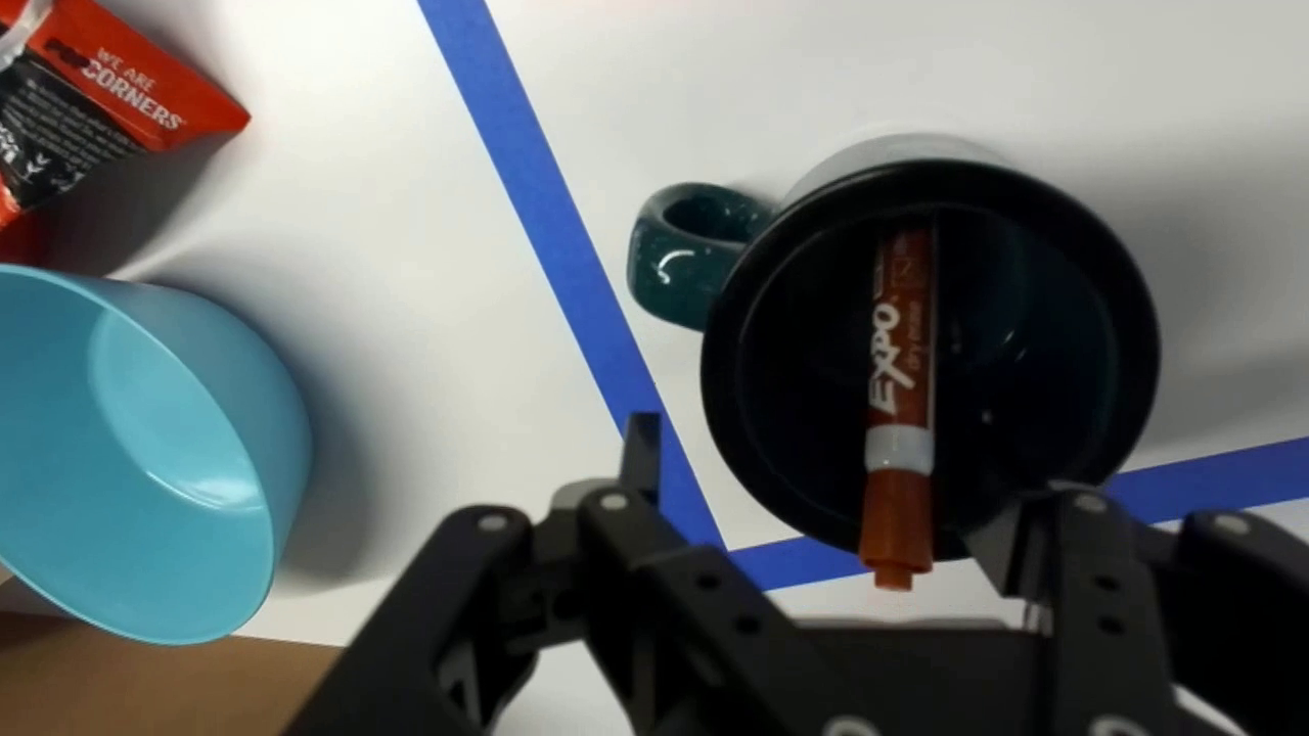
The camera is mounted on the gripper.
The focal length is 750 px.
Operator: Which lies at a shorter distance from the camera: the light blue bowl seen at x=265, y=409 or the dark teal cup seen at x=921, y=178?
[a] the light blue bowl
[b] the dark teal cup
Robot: b
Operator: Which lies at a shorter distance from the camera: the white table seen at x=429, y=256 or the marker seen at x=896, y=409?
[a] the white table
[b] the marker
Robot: b
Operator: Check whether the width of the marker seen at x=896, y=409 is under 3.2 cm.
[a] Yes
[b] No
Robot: a
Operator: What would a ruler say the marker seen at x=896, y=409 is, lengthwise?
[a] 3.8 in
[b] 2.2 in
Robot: a
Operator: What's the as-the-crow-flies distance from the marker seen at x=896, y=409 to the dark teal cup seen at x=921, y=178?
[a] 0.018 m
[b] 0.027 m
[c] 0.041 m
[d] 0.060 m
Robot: d
